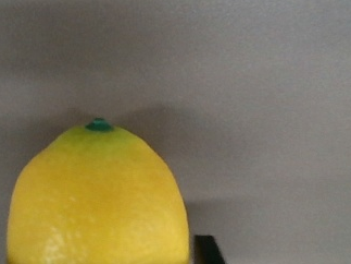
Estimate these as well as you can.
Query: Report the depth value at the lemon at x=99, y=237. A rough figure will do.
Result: 111 mm
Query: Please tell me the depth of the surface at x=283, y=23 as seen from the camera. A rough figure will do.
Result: 155 mm
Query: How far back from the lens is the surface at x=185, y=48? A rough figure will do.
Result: 153 mm
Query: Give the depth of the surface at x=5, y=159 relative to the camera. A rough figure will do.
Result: 159 mm
